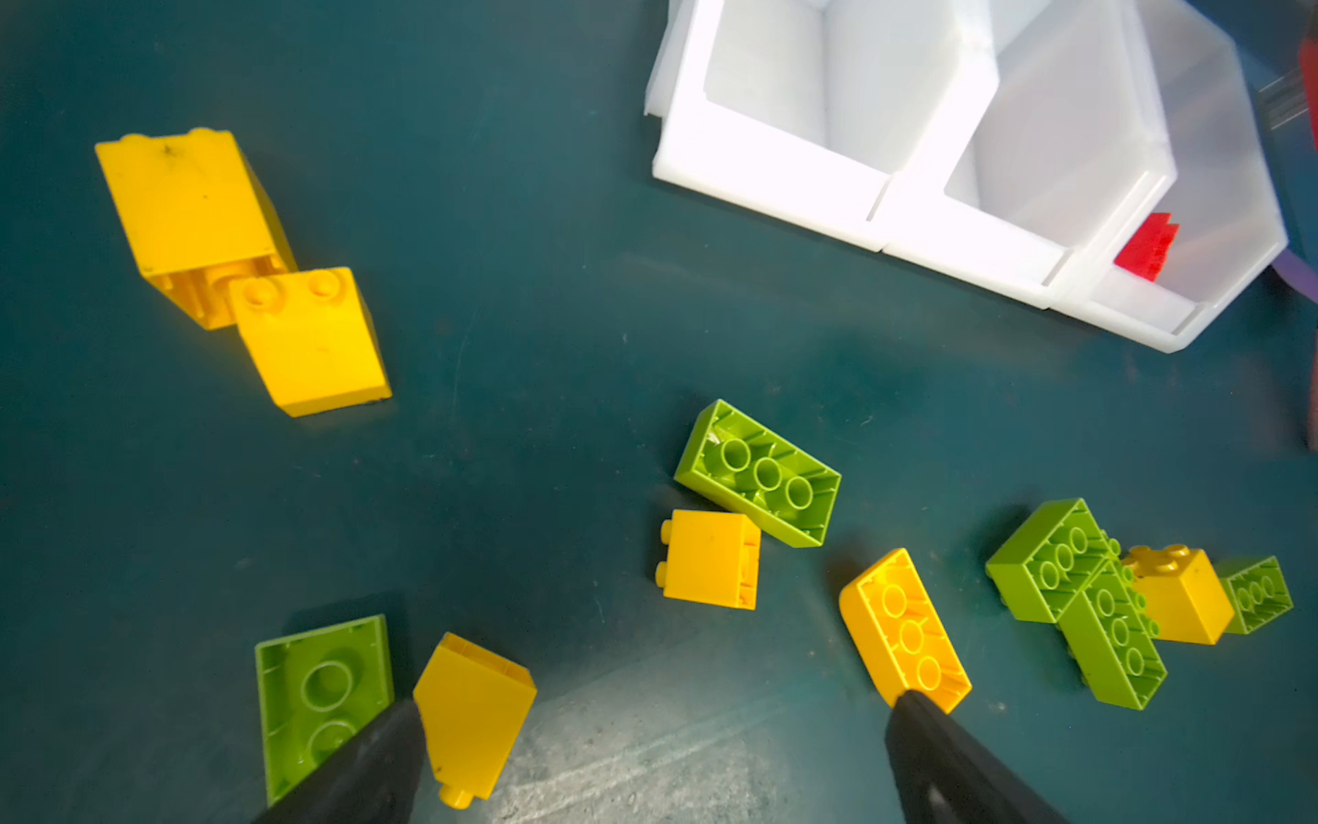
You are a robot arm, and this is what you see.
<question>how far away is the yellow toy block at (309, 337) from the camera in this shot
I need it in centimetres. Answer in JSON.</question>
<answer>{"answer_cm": 13.9}</answer>
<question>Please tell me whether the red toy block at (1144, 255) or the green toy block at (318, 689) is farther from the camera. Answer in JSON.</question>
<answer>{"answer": "red toy block"}</answer>
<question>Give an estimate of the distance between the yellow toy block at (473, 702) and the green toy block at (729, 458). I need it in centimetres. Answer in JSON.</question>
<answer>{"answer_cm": 12.1}</answer>
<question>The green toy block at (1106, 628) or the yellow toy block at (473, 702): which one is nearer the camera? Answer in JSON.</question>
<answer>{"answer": "yellow toy block"}</answer>
